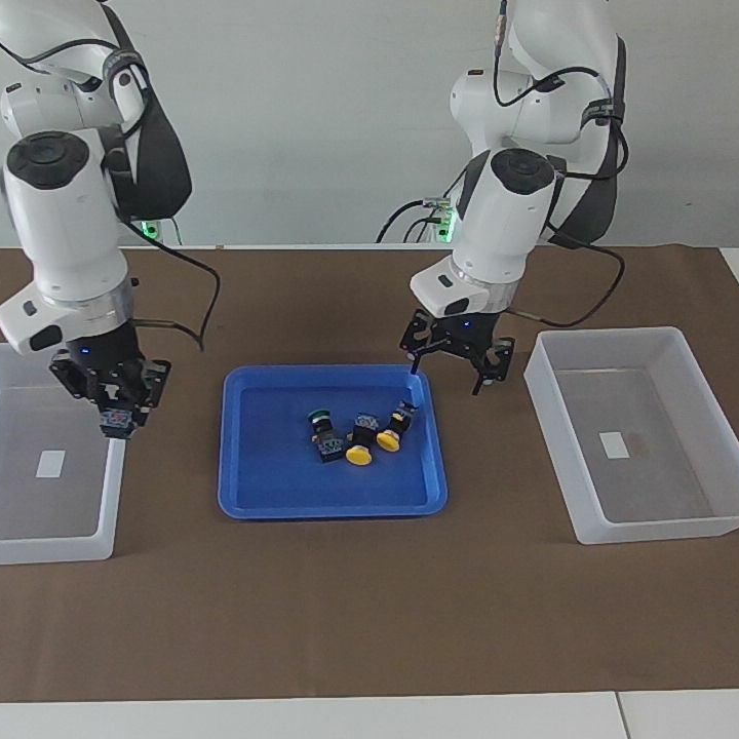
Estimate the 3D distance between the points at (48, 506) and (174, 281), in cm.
47.0
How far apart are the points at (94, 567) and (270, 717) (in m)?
0.31
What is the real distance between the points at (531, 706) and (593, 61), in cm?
78.5
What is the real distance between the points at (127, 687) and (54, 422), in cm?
41.9
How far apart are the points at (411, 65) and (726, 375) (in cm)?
105.0
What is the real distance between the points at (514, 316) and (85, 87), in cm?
84.0
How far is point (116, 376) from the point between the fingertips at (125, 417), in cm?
10.2
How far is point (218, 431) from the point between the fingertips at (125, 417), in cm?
21.7
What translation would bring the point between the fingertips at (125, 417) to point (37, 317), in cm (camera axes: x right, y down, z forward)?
-3.0, -10.9, -19.0
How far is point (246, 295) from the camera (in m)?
1.18
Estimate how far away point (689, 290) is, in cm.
120.3
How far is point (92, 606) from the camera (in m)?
0.84
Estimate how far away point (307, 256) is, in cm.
124.0
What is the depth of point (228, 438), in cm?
96.5
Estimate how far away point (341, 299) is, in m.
1.17
